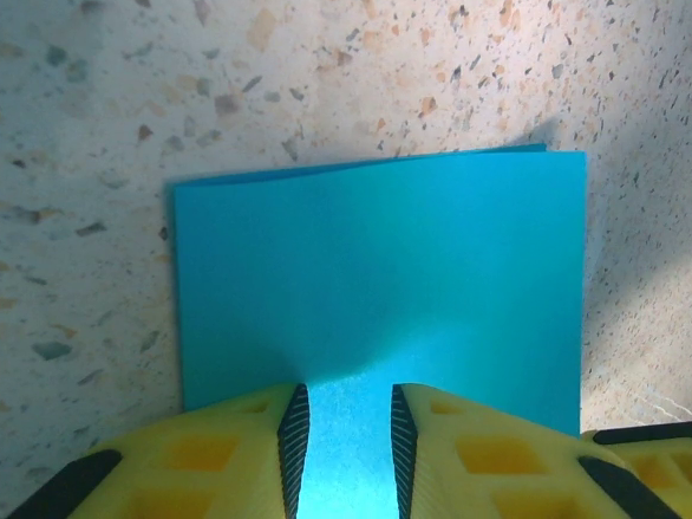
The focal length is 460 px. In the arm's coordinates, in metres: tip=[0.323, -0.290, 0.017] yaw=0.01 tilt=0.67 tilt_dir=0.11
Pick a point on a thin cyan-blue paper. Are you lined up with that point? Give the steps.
Thin cyan-blue paper: pixel (350, 281)
Where the gripper would land if lowered vertically: (335, 392)
Error right in the image ≈ 0.004 m
Error up in the image ≈ 0.025 m
Image right, in the arm's axes = (cos(yaw), sin(yaw)) = (cos(0.01), sin(0.01)) = (1.000, 0.010)
Image up, in the arm's axes = (-sin(yaw), cos(yaw)) = (-0.010, 1.000)
Move = error right · image right + error up · image up = 0.004 · (1.000, 0.010) + 0.025 · (-0.010, 1.000) = (0.004, 0.025) m
Target = tip + move = (0.323, -0.290) + (0.004, 0.025) = (0.327, -0.265) m
Length of the move = √(0.004² + 0.025²) = 0.025 m
Lined up (within 0.02 m)? 0.025 ≥ 0.02, so no
